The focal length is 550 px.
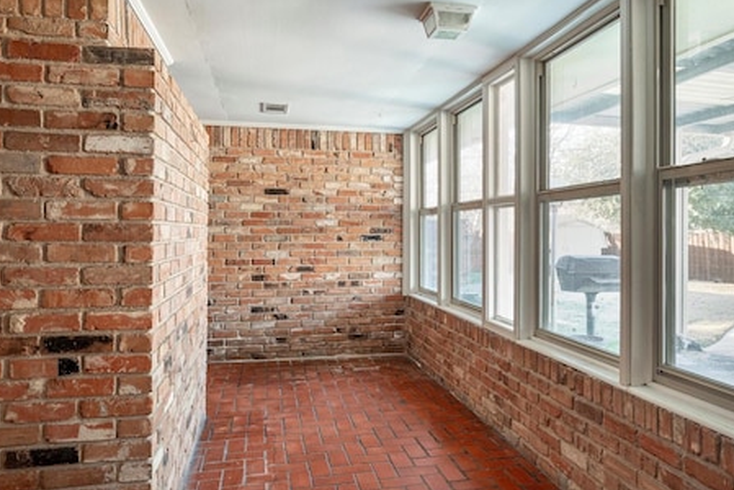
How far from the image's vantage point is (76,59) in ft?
6.88

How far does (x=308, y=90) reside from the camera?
14.3 feet

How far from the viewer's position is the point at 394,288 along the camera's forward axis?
19.5 feet

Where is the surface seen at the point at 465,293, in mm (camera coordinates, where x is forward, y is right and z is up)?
(4736, 861, -423)

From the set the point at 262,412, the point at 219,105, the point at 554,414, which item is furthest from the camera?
the point at 219,105

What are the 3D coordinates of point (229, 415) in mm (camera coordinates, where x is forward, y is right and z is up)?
(4000, -993, -1245)

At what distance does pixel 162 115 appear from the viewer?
2.26m

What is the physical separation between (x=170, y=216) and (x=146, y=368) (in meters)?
0.70

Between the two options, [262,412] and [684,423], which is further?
[262,412]

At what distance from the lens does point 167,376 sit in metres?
2.45

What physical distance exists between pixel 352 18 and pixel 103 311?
1887 millimetres

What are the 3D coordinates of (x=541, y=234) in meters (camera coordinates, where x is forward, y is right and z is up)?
(3.31, 1.07, 0.06)

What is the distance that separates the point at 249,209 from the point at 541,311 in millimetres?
3390

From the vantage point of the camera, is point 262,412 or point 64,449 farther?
point 262,412

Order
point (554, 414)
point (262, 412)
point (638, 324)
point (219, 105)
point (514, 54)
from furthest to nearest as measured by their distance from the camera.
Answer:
point (219, 105), point (262, 412), point (514, 54), point (554, 414), point (638, 324)

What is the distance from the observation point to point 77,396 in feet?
6.75

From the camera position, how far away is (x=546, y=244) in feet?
10.8

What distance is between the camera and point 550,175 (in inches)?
127

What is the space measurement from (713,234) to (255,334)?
450cm

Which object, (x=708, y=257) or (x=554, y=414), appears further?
(x=554, y=414)

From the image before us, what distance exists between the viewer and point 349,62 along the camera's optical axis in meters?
3.65

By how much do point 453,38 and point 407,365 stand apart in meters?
3.38

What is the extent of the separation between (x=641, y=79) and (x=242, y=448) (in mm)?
2965
